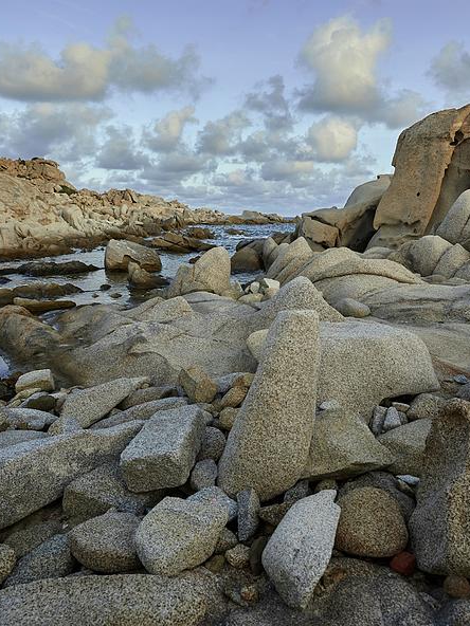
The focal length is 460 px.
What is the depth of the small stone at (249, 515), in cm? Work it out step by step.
Endpoints: (248, 488), (248, 540)
True size ~ 31.8 cm
Size in the image = 540 - 488 = 52 px
Distance from the camera = focal length * true size / size in the image = 460 * 31.8 / 52 = 281.3 cm
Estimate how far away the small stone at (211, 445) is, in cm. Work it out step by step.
Endpoints: (211, 425), (203, 460)
True size ~ 28.0 cm
Size in the image = sqrt((211 - 203)**2 + (460 - 425)**2) = 36 px
Distance from the camera = focal length * true size / size in the image = 460 * 28.0 / 36 = 357.8 cm
